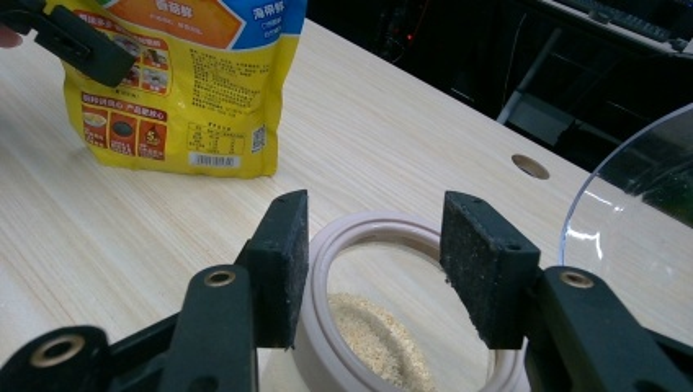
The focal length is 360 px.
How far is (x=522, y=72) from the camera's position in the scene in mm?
1649

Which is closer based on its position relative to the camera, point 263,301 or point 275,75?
point 263,301

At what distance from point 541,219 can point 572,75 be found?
172.2cm

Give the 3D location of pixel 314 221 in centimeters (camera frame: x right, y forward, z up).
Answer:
(-2.3, 26.0, -1.9)

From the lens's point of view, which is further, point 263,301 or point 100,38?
point 100,38

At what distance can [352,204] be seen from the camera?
0.938 feet

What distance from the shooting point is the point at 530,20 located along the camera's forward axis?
1539 mm

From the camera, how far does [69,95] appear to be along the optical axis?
220mm

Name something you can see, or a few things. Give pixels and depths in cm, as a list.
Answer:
- pouch [187, 90]: 22.2 cm

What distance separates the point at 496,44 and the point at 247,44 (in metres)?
1.825

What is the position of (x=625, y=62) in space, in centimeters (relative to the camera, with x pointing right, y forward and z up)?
(65.0, 82.1, 30.9)

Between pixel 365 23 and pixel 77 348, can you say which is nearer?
pixel 77 348

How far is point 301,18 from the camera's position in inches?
8.11

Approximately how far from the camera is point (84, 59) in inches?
7.73

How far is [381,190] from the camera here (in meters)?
0.312

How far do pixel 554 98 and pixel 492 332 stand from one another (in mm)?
2048

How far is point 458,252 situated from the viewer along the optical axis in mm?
93

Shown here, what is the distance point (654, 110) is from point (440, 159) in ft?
2.749
